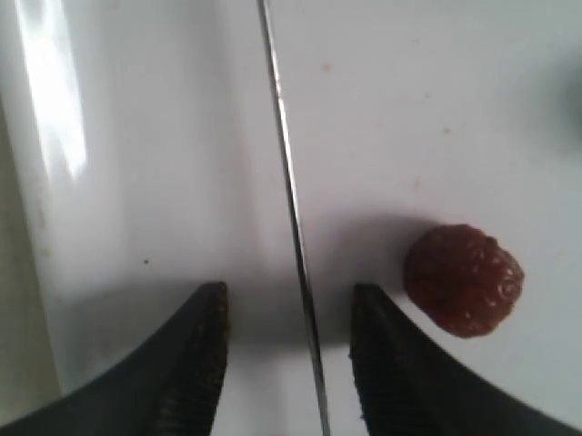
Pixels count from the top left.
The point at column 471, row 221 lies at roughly 11.9 cm from the camera.
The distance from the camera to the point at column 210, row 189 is 11.3 cm.
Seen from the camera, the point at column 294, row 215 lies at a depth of 11.7 cm.
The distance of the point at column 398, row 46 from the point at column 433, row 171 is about 3.2 cm.
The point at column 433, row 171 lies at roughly 11.5 cm from the camera.
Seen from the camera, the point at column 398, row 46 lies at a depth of 10.5 cm.
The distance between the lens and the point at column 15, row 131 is 10.1 cm.
